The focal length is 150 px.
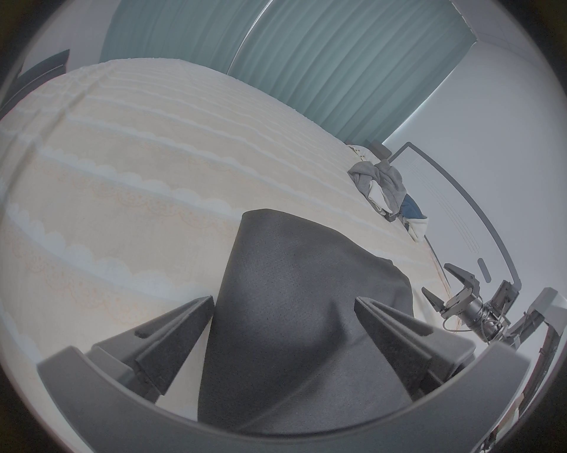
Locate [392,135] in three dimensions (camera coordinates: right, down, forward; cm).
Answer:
(124.0, -103.6, 134.1)

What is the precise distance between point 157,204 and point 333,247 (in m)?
0.173

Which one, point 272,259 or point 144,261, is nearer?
point 144,261

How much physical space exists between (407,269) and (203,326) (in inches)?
18.12

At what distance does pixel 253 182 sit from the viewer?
18.0cm

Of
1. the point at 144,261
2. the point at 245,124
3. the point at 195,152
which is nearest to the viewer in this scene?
the point at 144,261

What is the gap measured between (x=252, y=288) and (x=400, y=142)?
192.3 centimetres

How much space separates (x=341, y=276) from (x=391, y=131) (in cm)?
205.1

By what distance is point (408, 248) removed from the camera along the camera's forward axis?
44.5 cm

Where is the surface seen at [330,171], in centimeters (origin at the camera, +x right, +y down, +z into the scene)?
(13.0, -15.1, 39.4)

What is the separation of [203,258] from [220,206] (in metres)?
0.053

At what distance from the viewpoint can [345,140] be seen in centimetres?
151.7

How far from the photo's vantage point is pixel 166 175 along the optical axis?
0.390 feet

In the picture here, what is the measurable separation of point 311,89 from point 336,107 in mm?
306

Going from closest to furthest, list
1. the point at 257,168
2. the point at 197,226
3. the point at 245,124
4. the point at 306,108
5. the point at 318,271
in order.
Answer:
the point at 197,226 < the point at 318,271 < the point at 257,168 < the point at 245,124 < the point at 306,108

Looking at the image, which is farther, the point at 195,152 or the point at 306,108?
the point at 306,108

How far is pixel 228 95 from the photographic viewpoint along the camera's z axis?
375mm

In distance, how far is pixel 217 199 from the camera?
0.137 m

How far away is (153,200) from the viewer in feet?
0.328

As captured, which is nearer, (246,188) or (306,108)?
(246,188)

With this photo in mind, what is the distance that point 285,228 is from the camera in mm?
143

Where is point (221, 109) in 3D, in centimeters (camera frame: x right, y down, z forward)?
(-13.6, -25.8, 27.3)

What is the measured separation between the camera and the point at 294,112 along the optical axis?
84.6cm
